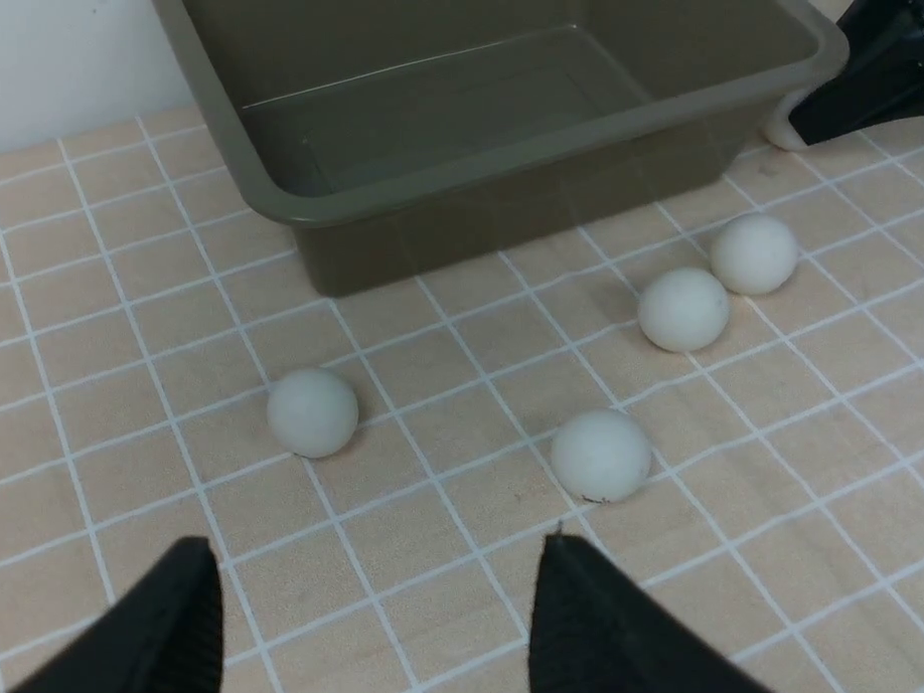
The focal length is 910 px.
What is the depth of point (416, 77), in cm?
57.4
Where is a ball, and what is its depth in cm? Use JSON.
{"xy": [310, 400], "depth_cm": 38.2}
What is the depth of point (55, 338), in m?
0.451
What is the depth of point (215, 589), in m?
0.110
